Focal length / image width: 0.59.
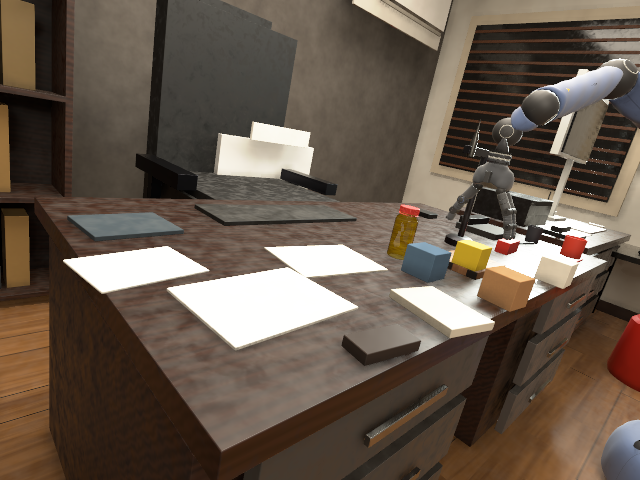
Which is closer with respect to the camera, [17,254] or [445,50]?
[17,254]

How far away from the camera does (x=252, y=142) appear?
233.6 centimetres

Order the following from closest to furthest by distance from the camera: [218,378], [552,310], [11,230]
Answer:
[218,378]
[552,310]
[11,230]

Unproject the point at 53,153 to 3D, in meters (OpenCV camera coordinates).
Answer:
(-1.338, -0.434, 1.938)

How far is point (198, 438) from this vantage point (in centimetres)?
43.4

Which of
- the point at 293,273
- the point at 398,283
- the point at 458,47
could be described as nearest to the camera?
the point at 293,273

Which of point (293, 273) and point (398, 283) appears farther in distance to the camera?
point (398, 283)

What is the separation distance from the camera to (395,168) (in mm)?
4662

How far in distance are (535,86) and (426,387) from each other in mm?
3951

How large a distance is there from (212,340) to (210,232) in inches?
21.68

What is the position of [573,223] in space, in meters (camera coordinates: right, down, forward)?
(1.854, -0.121, 2.823)

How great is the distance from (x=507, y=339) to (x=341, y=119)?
2879mm

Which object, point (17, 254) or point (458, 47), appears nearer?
point (17, 254)

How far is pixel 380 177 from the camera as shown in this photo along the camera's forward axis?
14.829ft

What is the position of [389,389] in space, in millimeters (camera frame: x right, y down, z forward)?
(113, 244, 629)

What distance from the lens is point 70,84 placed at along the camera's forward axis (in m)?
1.696

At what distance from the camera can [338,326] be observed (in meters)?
0.705

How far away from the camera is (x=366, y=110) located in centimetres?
398.9

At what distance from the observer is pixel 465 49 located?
425.3cm

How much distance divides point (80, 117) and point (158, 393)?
2.386 meters

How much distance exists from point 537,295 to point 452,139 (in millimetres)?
3643

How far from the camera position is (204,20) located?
1958 millimetres

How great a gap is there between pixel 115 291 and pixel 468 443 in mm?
1476
